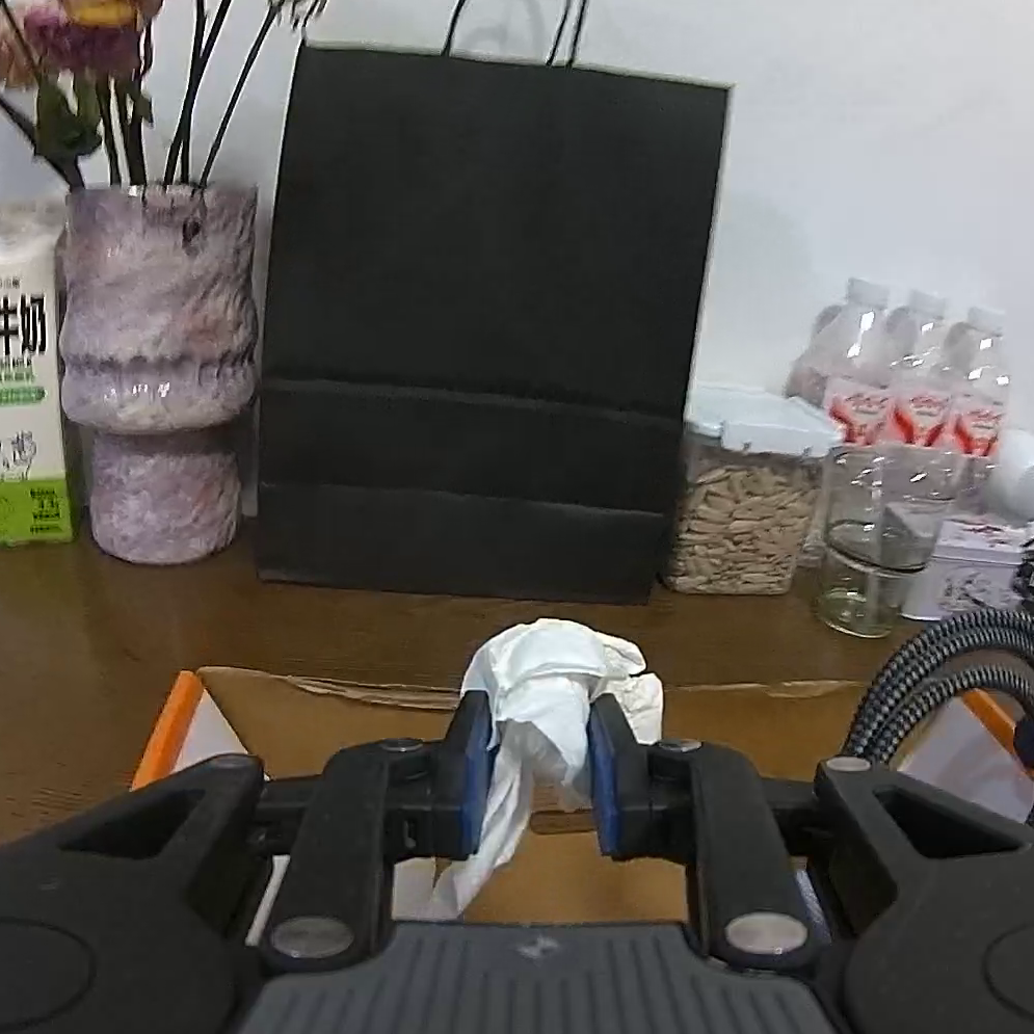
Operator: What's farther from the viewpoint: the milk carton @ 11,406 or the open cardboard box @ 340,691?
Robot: The more distant is the milk carton.
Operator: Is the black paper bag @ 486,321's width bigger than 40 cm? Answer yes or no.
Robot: no
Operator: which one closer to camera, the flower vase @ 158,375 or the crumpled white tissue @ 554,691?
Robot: the crumpled white tissue
